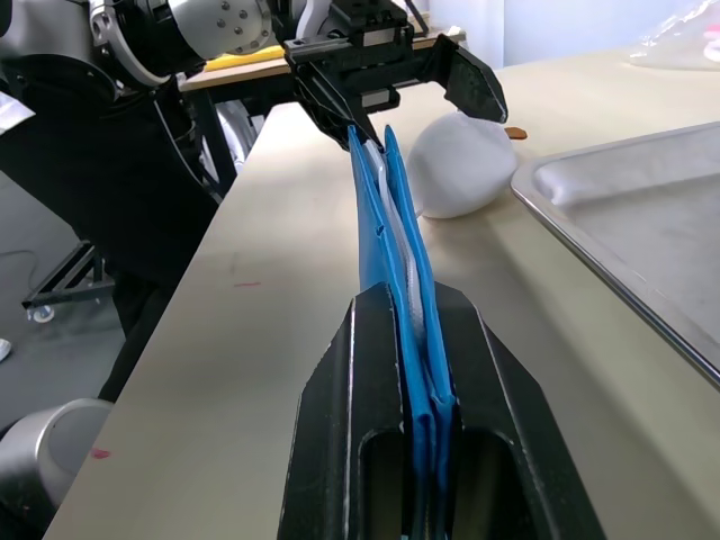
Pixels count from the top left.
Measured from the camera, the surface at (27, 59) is 263 mm away.
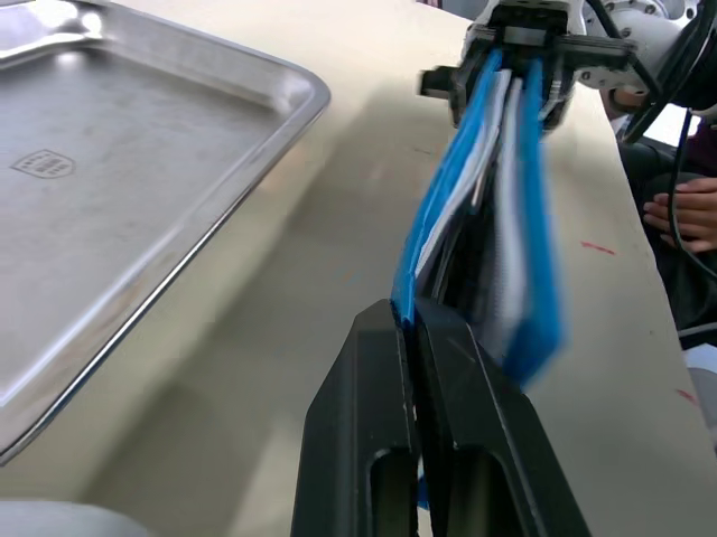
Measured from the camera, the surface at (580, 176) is 321 mm away.
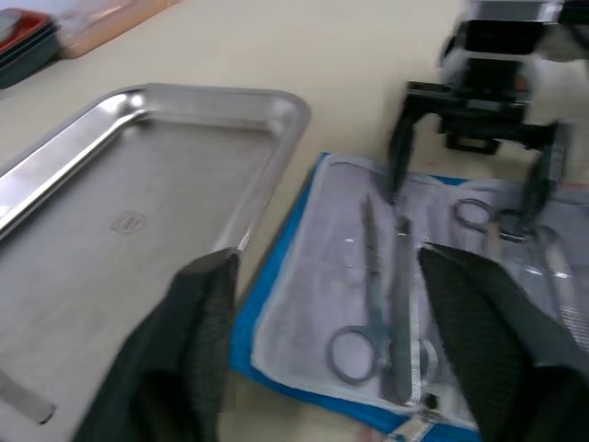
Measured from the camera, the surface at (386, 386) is 149 mm away.
